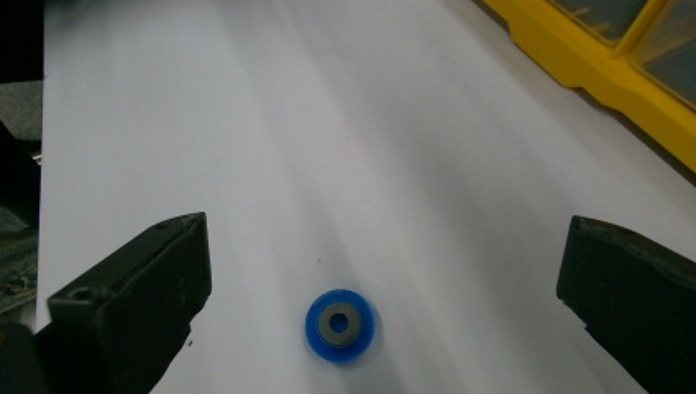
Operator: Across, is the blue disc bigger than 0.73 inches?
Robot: yes
